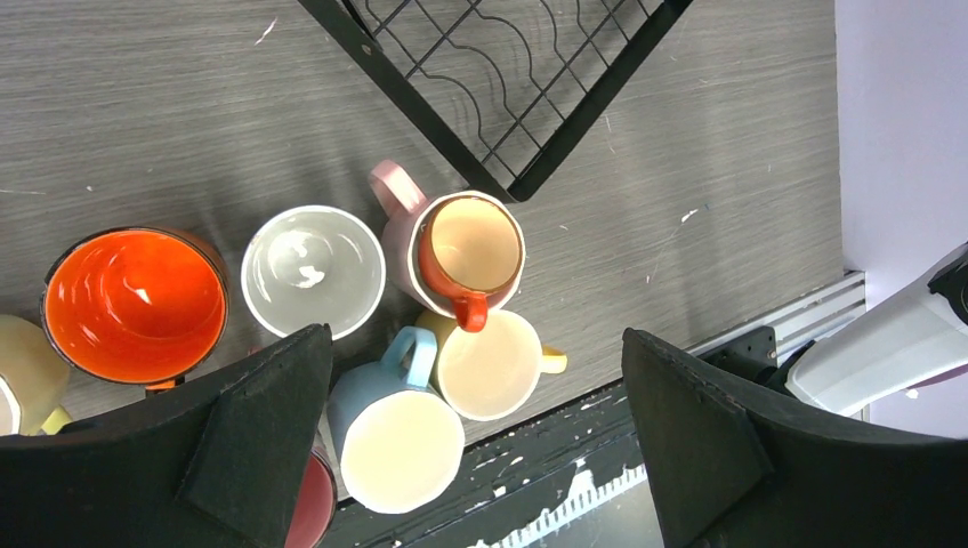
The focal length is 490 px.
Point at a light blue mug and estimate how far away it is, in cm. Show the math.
Position in the image: (394, 425)
Edge pixels: (333, 442), (448, 406)
Size in pixels = sqrt((448 - 333)**2 + (442 - 406)**2) = 121 px
Physical size ~ 7.5 cm
Depth = focal length * physical size / size in pixels = 490 * 7.5 / 121 = 30.4 cm
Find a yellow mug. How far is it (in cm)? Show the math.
Position in the image: (492, 362)
Edge pixels: (437, 388), (522, 317)
Size in pixels = sqrt((522 - 437)**2 + (388 - 317)**2) = 111 px
Physical size ~ 7.7 cm
Depth = focal length * physical size / size in pixels = 490 * 7.7 / 111 = 34.0 cm
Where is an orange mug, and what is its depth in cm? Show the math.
Position in the image: (472, 242)
Edge pixels: (424, 227), (508, 286)
Size in pixels = sqrt((508 - 424)**2 + (286 - 227)**2) = 103 px
Physical size ~ 6.3 cm
Depth = focal length * physical size / size in pixels = 490 * 6.3 / 103 = 30.0 cm
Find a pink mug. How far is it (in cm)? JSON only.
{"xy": [408, 206], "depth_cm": 31.2}
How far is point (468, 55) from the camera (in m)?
0.40
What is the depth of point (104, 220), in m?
0.33
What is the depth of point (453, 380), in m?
0.34
